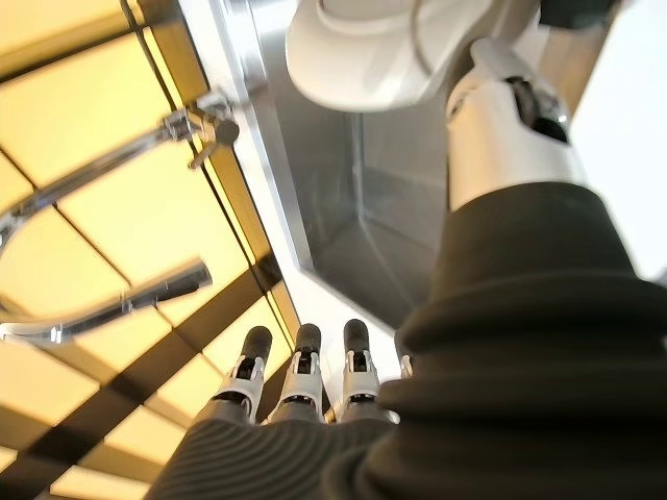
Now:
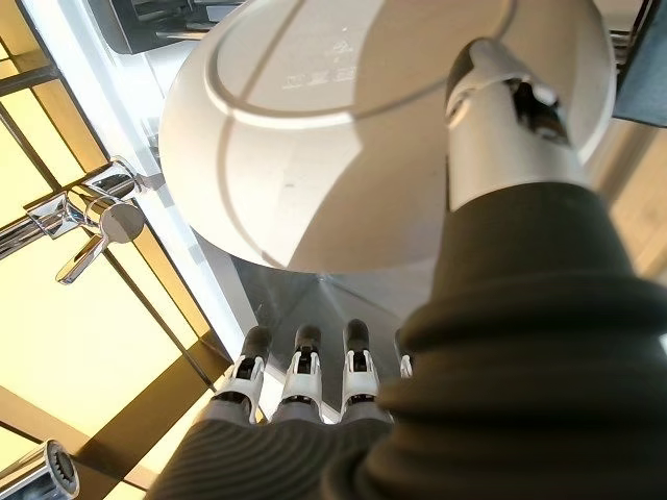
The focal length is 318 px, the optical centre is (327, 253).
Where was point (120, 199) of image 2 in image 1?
[222, 117]
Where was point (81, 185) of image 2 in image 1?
[193, 105]
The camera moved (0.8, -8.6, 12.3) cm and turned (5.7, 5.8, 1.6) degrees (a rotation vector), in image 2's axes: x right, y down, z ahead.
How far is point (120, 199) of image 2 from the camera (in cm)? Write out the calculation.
Match in image 1: (222, 117)
Lens distortion: small
Without the rotation = (222, 117) rotated by (-5.7, -5.8, -1.6) degrees = (186, 152)
Disparity in x = 186 - 120 = 66 px
Pixels from centre = 186 - 327 = -141 px
Depth = (focal length * move right - pixels from centre * move ahead) / disparity = (318 * 0.8 - (-141) * 12.3) / 66 = (254.4 - (-1734.3)) / 66 = 1988.7 / 66 = 30.1 cm
